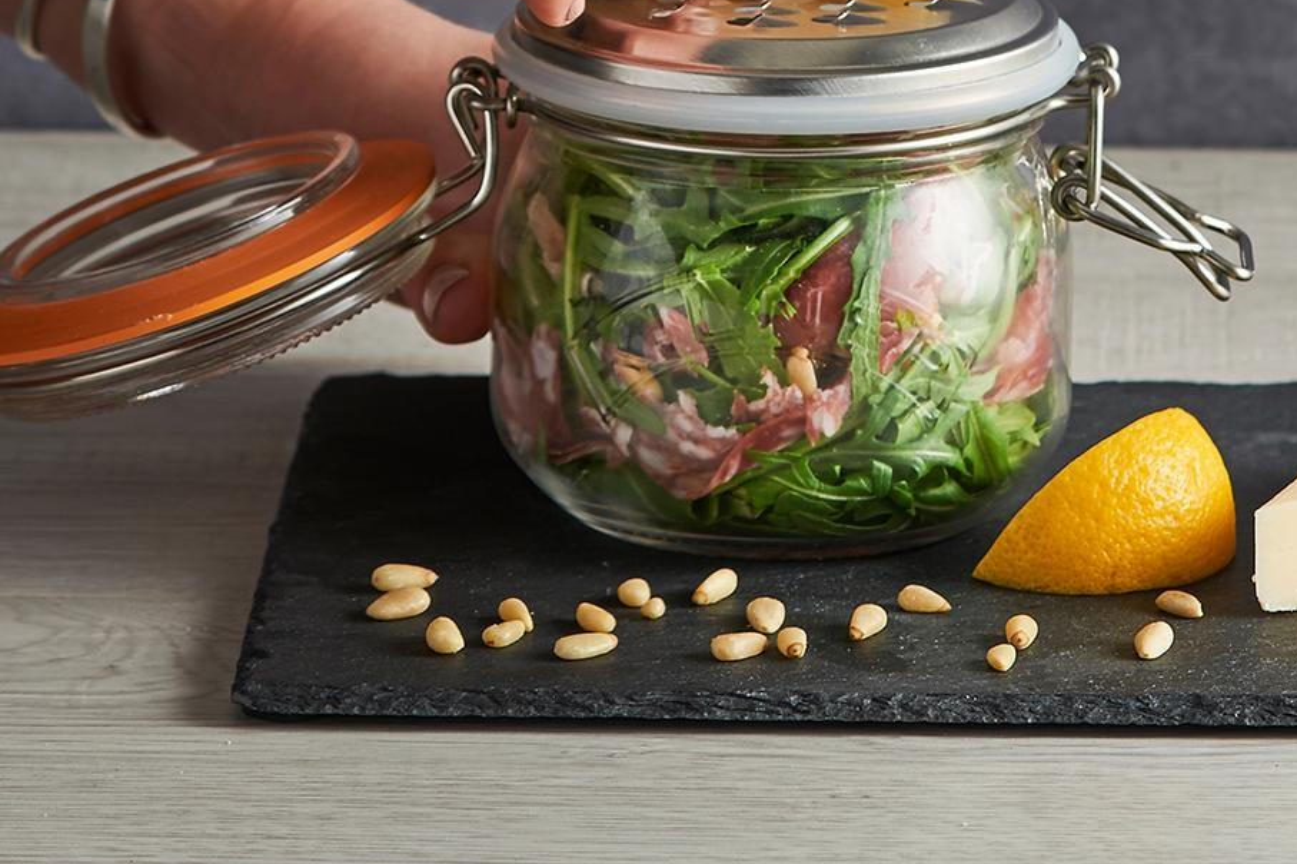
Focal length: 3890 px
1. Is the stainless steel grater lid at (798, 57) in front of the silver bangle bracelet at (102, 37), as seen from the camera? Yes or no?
Yes.
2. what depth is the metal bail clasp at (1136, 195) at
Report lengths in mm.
717 mm.
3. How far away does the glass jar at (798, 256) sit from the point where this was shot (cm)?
66.9 cm.
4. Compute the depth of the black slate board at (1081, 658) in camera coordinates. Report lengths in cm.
66.3 cm.
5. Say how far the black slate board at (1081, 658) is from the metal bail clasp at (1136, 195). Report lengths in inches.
3.7 in.
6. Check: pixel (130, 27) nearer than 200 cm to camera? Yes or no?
Yes.
